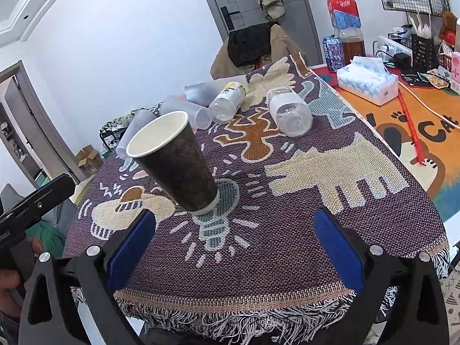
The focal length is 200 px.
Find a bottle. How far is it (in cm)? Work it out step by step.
Position in the image: (227, 102)
Endpoints: (218, 94), (237, 110)
Size in the image = sqrt((237 - 218)**2 + (110 - 94)**2) = 25 px
True size ~ 6.0 cm
Distance = focal length * true size / size in the image = 200 * 6.0 / 25 = 48.0 cm
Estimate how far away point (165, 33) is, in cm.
157.0
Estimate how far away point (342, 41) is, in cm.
47.9
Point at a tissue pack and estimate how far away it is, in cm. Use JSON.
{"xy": [366, 78], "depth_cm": 34.4}
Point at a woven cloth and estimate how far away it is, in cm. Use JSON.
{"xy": [245, 269], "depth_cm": 19.7}
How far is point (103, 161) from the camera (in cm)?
238.8
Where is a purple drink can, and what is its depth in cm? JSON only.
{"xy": [332, 43], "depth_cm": 47.7}
